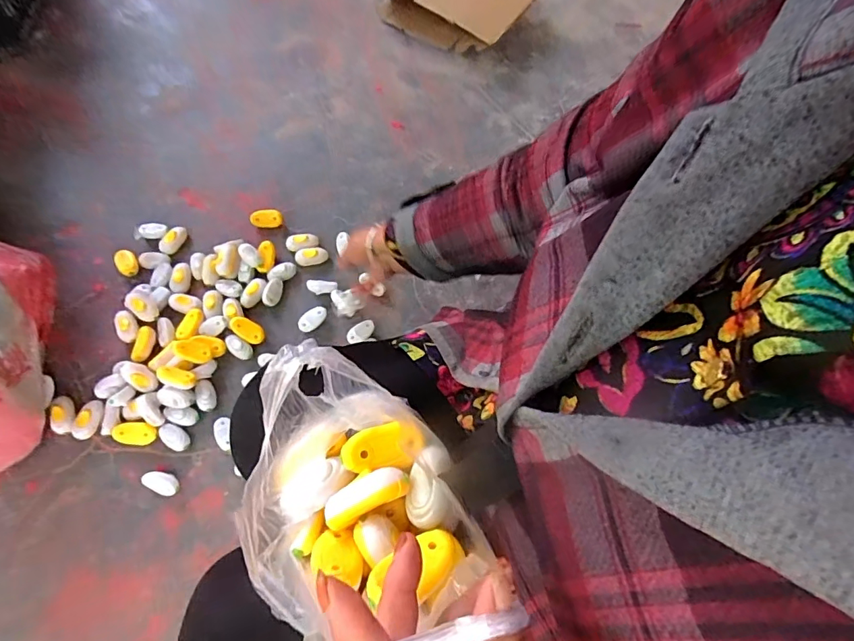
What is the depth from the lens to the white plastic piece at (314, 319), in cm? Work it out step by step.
Opposite edges: (299, 329), (326, 309)
Actual size parallel to the image plane ≈ 6.1 cm
Apparent size = √((326 − 299)² + (329 − 309)²) = 34 px
Focal length ≈ 460 px
Depth = focal length × actual size ÷ apparent size = 460 × 6.1 ÷ 34 = 82.5 cm
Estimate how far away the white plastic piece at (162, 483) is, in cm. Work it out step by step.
Opposite edges: (140, 478), (179, 488)
Actual size parallel to the image plane ≈ 6.1 cm
Apparent size = √((179 − 140)² + (488 − 478)²) = 40 px
Depth = focal length × actual size ÷ apparent size = 460 × 6.1 ÷ 40 = 70.2 cm
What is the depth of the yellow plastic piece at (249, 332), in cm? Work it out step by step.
Opposite edges: (230, 319), (264, 341)
Actual size parallel to the image plane ≈ 6.9 cm
Apparent size = √((264 − 230)² + (341 − 319)²) = 40 px
Depth = focal length × actual size ÷ apparent size = 460 × 6.9 ÷ 40 = 79.3 cm
